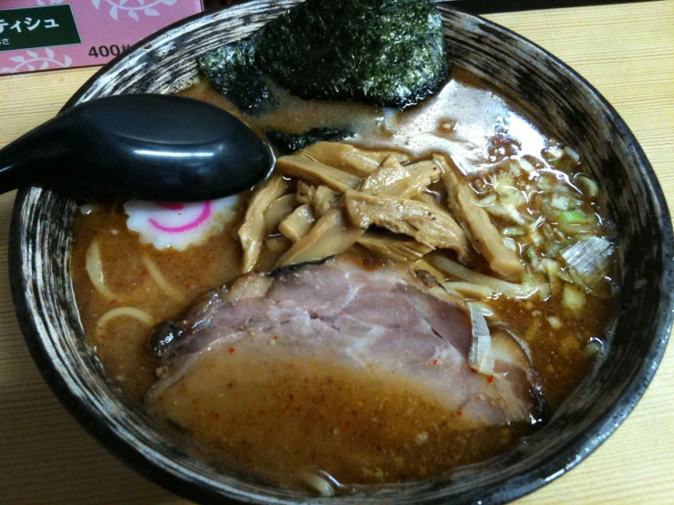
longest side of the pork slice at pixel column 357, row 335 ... 11 cm
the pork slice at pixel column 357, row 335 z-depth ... 21 cm
